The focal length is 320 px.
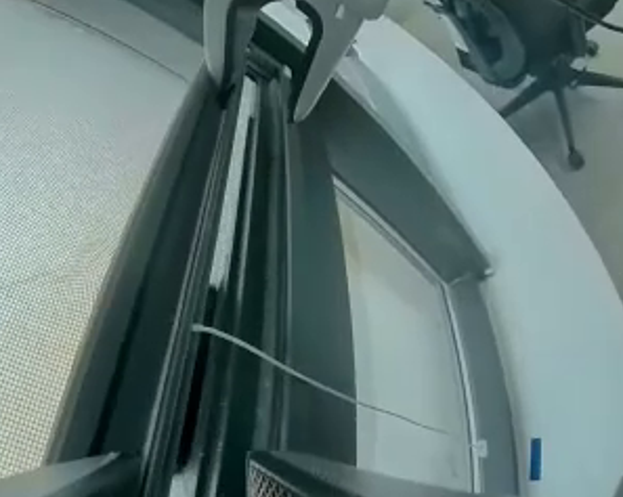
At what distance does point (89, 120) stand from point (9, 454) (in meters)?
0.280

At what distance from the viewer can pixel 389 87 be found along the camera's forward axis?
1.544 m

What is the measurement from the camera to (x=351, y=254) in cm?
52.0

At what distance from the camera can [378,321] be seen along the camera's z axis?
49.4 cm

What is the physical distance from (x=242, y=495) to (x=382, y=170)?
0.561 m

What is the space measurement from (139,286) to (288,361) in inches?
3.73

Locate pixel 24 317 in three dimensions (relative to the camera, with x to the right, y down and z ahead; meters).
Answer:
(-0.158, 0.036, 0.125)

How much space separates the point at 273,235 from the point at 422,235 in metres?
0.556

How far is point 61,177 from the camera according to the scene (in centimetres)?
18.9

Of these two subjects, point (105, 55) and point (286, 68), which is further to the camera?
point (286, 68)

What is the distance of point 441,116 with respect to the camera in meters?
1.224

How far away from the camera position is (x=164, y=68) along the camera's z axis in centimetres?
37.8

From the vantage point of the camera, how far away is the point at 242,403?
143mm

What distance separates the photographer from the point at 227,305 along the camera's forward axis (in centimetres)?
17.8

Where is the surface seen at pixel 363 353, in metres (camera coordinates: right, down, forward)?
(0.074, 0.136, 0.425)

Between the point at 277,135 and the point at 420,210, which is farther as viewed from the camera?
the point at 420,210

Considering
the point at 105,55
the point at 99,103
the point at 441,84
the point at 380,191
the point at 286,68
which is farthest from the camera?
the point at 441,84

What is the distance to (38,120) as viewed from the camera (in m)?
0.195

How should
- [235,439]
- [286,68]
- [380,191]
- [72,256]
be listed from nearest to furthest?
[235,439]
[72,256]
[286,68]
[380,191]

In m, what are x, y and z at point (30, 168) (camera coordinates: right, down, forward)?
(-0.197, -0.069, 0.171)

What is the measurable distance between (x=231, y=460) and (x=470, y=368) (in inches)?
27.97

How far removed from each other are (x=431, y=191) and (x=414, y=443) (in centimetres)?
43.5

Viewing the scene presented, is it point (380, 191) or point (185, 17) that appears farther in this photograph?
point (380, 191)
